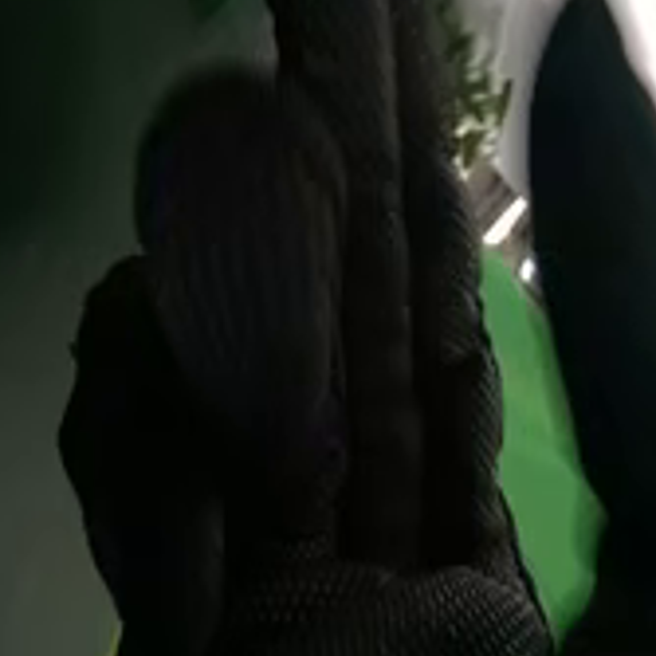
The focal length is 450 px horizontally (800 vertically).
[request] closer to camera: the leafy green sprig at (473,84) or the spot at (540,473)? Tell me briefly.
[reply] It looks like the spot at (540,473) is nearer.
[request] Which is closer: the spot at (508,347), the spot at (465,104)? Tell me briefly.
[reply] The spot at (508,347), I think.
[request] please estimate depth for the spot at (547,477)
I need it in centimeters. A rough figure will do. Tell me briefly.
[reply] That's 139cm.
